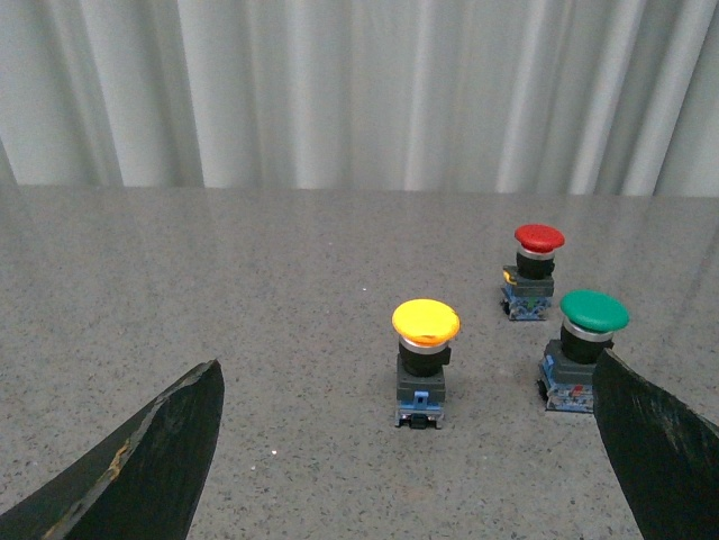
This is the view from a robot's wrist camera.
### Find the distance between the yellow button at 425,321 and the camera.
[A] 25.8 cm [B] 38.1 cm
[A] 25.8 cm

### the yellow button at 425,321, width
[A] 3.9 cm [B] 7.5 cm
[A] 3.9 cm

